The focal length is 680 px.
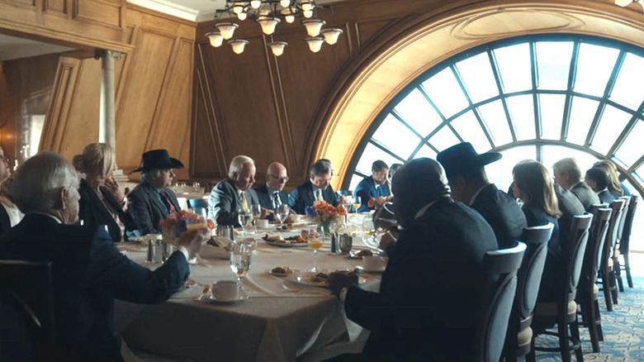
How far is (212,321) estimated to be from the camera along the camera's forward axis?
2.56 metres

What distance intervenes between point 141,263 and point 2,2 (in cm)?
474

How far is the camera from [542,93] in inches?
368

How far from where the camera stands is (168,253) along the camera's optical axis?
3.41 meters

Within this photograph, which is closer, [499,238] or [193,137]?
[499,238]

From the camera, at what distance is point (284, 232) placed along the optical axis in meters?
5.07

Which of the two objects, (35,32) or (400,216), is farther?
(35,32)

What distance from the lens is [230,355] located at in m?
2.52

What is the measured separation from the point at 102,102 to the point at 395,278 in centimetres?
688

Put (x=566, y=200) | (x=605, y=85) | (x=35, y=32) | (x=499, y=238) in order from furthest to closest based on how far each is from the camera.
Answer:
(x=605, y=85) > (x=35, y=32) > (x=566, y=200) > (x=499, y=238)

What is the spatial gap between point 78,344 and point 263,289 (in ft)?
2.58

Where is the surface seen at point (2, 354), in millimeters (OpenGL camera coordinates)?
(-1131, -611, -2398)

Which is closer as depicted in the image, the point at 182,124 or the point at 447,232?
the point at 447,232

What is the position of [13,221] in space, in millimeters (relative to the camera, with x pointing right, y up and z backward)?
(-1782, -236, -3922)

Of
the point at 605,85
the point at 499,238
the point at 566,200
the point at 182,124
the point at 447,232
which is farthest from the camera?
the point at 182,124

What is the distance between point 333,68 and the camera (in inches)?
376

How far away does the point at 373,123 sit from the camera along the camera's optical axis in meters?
10.4

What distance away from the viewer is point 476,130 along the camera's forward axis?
390 inches

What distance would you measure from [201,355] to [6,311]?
71cm

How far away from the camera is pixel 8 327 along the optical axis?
2387 mm

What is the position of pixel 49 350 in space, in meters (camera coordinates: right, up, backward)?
(-0.93, -0.58, -2.33)

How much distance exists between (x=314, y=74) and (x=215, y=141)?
212cm

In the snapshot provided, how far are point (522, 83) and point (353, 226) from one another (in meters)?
5.13
